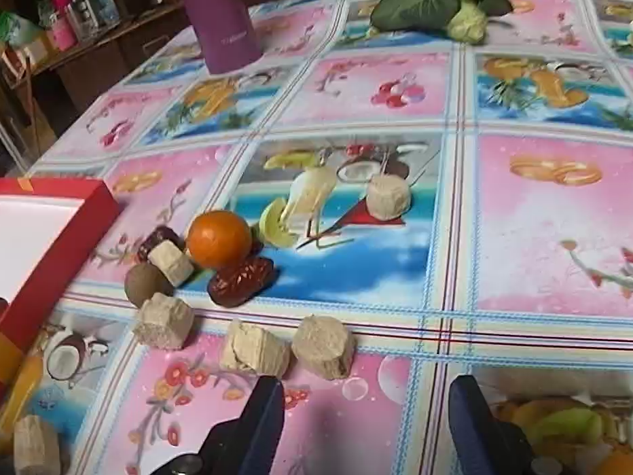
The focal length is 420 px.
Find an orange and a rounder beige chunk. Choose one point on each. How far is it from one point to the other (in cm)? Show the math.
Orange: at (219, 238), depth ≈ 18.5 cm
Rounder beige chunk: at (321, 342), depth ≈ 15.2 cm
Offset in the image plane ≈ 6.7 cm
Depth offset = 18.5 − 15.2 = 3.3 cm
Distance = √(offset in the image plane² + depth offset²) = √(6.7² + 3.3²) = 7.5 cm
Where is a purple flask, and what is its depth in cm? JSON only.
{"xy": [219, 11], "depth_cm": 34.0}
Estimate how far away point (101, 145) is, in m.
0.348
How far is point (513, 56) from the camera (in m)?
0.314
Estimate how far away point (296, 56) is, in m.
0.383
